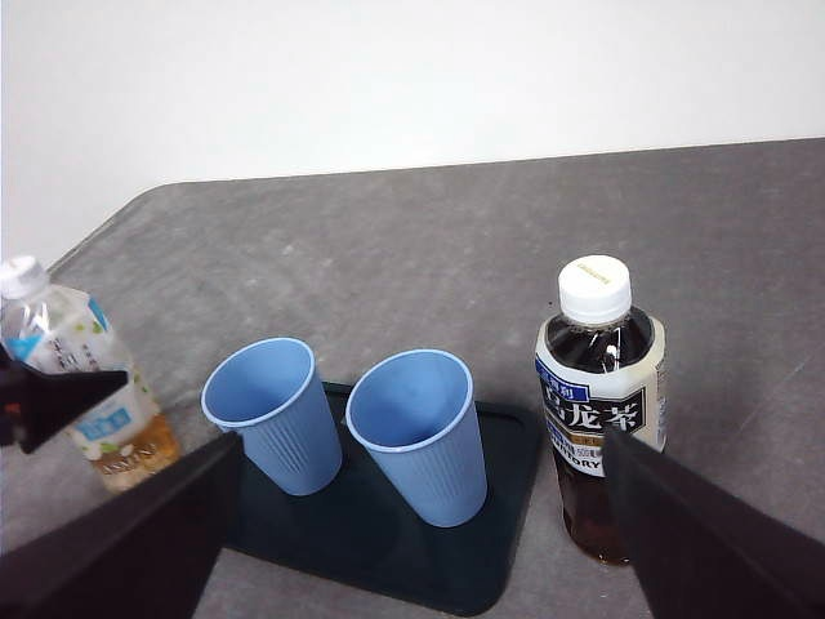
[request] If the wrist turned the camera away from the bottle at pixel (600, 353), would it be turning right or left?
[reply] left
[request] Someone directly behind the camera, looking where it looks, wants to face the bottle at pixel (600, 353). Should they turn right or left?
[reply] right
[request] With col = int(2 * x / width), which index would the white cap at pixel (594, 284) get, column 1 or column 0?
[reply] column 1
